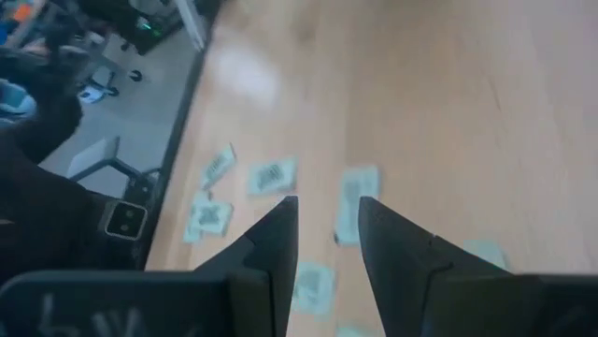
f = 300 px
### Need the camera-distance difference: pixel [317, 192] minus pixel [560, 212]. Give it in cm. Reply in plain English.
Along the viewing axis, pixel [317, 192] lies beyond pixel [560, 212] by 10.5 centimetres.

### From this vantage point, how far off is pixel [527, 51] (cm)? Reply in plain English.
Pixel [527, 51] has a depth from the camera of 20.4 centimetres.

### Is pixel [560, 157] farther from the camera than pixel [385, 74], or is it the other way around? Reply in plain English.
Between pixel [385, 74] and pixel [560, 157], the one that lies farther from the camera is pixel [385, 74].

### What's the z-distance of pixel [215, 219] from the camera (cm)? Reply in plain English.
Along the camera's viewing axis, pixel [215, 219] is 33.4 centimetres out.

